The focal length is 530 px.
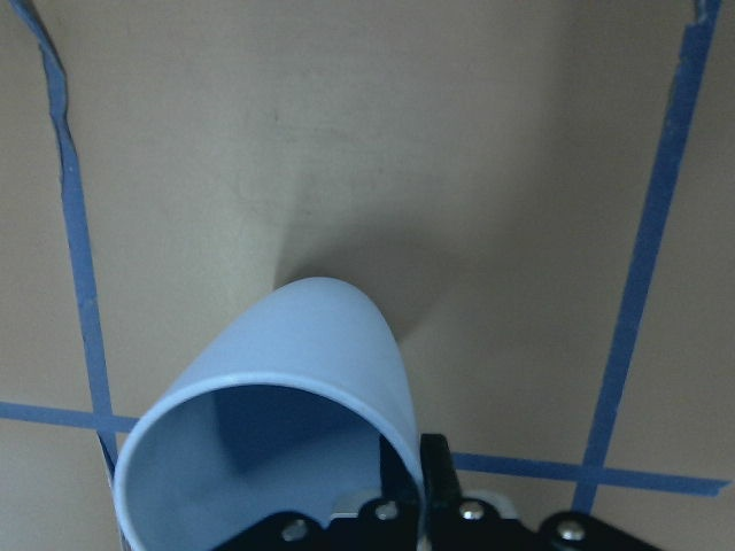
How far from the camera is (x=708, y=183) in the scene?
0.738ft

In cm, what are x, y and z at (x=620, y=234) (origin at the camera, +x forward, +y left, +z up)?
(23.4, -10.9, 1.8)

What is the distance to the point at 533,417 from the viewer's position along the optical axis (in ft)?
0.868

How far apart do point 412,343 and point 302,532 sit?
0.516 ft

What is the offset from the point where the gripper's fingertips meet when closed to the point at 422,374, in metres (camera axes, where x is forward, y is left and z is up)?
(0.102, -0.013, 0.009)

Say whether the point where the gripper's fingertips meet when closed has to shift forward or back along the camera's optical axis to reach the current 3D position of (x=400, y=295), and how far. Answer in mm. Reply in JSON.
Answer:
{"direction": "forward", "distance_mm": 91}

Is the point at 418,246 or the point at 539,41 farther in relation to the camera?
the point at 418,246

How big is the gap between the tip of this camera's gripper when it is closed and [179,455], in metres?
0.074

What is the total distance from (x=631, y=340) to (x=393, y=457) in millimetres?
159

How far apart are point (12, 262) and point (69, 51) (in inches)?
4.24

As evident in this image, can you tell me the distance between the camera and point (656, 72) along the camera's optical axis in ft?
0.702

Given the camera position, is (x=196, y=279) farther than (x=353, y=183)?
Yes

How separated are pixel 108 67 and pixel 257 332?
0.152m

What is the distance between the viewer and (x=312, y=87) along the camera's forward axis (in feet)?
0.745

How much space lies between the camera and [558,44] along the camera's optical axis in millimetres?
214

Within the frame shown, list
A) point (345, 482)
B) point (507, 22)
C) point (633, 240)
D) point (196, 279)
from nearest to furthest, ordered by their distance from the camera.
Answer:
point (345, 482)
point (507, 22)
point (633, 240)
point (196, 279)

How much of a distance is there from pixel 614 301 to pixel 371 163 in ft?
0.419

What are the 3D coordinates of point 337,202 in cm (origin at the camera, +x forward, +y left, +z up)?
(24.1, 1.6, 3.3)

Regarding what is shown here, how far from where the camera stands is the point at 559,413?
263 mm

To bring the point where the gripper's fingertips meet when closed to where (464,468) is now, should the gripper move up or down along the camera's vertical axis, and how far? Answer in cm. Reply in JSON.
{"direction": "down", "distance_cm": 4.3}

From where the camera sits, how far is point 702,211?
22.9 cm

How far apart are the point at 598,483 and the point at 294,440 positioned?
0.547ft

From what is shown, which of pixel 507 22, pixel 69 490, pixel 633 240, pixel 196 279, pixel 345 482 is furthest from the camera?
pixel 69 490

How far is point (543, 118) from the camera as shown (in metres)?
0.223

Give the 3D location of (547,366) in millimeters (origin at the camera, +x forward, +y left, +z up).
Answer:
(256, -84, -44)

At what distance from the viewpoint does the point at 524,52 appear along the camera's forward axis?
21.6cm
